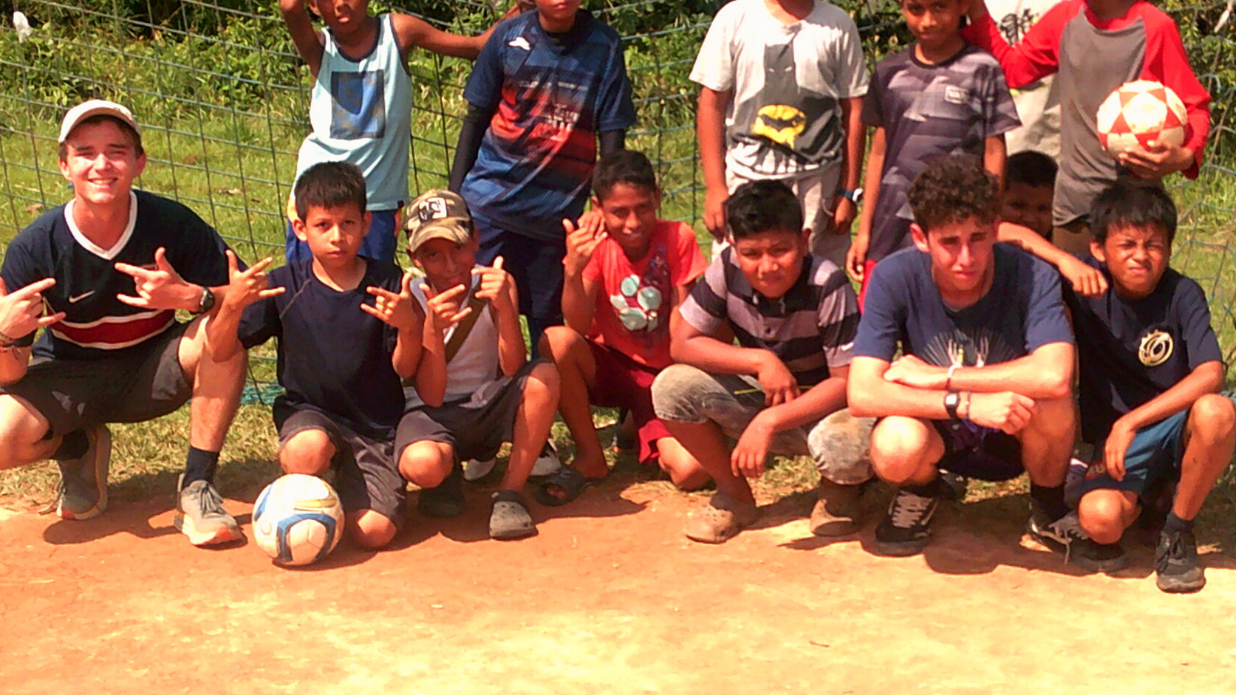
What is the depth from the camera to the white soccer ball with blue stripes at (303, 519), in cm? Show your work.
Edge pixels: (297, 473), (297, 566)
True span across the view ≈ 24.1 cm
Span in the image = 566 - 473 = 93 px
Focal length ≈ 1880 px
Depth = focal length * true span / span in the image = 1880 * 24.1 / 93 = 487.2 cm
